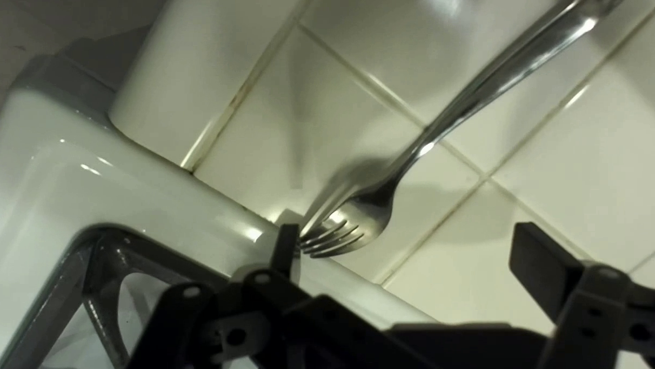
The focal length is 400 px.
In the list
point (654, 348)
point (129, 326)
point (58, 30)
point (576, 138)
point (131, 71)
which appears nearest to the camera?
point (654, 348)

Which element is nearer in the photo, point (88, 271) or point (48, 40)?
point (88, 271)

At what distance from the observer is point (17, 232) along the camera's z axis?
19.1 cm

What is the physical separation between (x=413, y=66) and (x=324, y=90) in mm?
38

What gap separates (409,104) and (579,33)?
7.3cm

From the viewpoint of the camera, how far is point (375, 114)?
173 millimetres

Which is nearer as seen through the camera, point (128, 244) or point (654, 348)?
point (654, 348)

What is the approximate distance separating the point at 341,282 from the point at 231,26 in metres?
0.137

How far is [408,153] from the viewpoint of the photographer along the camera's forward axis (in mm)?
182

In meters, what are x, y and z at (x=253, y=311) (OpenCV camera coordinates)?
(-0.020, 0.035, 0.110)

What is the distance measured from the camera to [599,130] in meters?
0.181

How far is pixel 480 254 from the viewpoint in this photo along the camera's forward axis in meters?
0.211

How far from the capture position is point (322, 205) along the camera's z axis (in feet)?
0.629

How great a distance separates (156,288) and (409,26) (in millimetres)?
211

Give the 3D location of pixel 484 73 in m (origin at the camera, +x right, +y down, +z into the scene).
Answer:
(0.066, -0.047, 0.167)

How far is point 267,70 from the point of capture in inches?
6.38

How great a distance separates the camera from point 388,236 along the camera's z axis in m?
0.203

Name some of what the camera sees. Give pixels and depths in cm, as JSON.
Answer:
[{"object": "stove", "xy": [148, 196], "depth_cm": 18.5}, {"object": "black grate", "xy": [101, 288], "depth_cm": 18.6}, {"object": "metal fork", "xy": [486, 90], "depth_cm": 16.9}]
